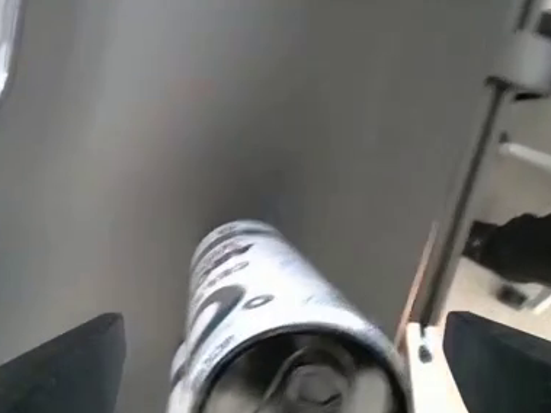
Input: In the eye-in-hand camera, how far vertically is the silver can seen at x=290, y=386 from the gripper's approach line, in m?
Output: Looks like 0.009 metres down.
